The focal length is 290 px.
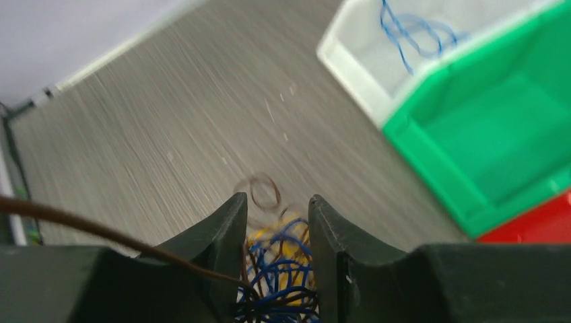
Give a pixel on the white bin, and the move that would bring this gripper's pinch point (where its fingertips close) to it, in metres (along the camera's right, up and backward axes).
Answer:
[351,81], offset (0.074, 0.105, -0.151)

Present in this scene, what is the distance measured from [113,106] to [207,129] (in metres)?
0.152

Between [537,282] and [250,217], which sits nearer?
[537,282]

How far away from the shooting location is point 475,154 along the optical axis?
27.8cm

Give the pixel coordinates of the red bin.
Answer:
(539, 223)

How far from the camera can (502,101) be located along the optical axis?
0.296 m

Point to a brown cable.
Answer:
[102, 232]

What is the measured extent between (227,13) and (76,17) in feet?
0.799

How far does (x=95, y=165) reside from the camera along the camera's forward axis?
358 millimetres

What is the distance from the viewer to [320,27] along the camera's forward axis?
1.280ft

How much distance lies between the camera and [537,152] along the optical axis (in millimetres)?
268

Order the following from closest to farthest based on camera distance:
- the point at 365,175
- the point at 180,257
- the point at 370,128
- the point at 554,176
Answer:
the point at 180,257 → the point at 554,176 → the point at 365,175 → the point at 370,128

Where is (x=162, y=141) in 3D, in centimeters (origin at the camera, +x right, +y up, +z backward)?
(-14.6, 2.9, -35.5)

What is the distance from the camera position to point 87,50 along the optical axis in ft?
1.623

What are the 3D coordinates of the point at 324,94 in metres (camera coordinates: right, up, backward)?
(0.050, 0.083, -0.342)

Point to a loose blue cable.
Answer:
(411, 30)

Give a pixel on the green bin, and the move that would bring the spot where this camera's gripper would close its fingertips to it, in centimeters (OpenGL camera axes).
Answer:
(431, 169), offset (12.9, 1.5, -9.6)

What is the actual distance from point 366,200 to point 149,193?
23.6 centimetres

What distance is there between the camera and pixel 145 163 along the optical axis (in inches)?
13.60

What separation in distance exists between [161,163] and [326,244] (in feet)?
0.985

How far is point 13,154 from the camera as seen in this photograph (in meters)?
0.397

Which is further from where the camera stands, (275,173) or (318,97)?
(318,97)
